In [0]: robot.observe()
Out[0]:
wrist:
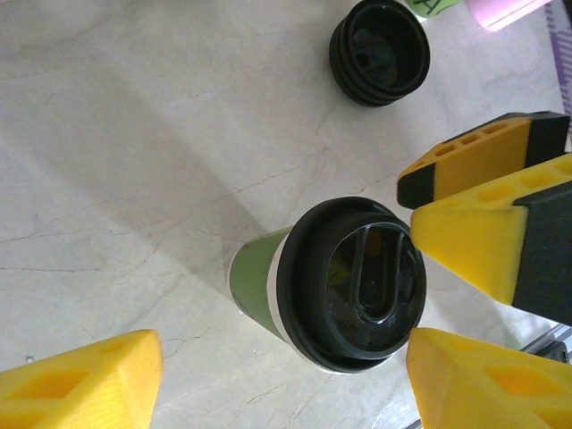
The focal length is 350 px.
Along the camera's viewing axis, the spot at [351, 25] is 11.7 inches out.
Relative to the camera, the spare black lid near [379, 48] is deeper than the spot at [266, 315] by 5.3 inches.
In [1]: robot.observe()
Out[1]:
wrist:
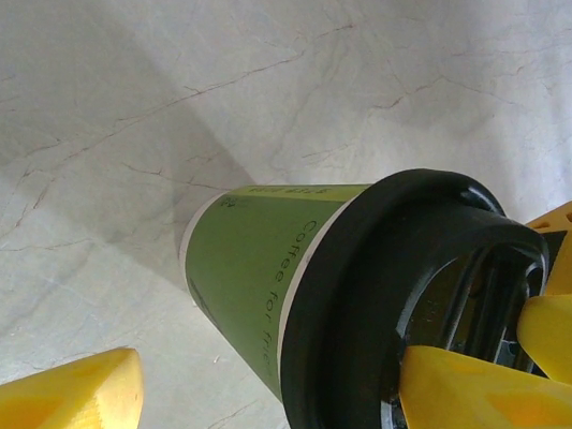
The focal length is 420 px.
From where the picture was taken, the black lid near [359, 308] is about 3.6 inches away.
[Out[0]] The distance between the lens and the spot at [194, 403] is 9.8 inches.
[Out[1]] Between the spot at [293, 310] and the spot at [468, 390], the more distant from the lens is the spot at [293, 310].
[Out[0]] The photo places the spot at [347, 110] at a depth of 13.4 inches.
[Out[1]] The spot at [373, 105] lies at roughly 9.6 inches from the camera.
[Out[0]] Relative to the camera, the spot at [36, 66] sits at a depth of 8.7 inches.
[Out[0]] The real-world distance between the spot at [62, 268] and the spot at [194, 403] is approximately 5.1 inches.
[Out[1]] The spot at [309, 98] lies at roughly 8.5 inches from the camera.
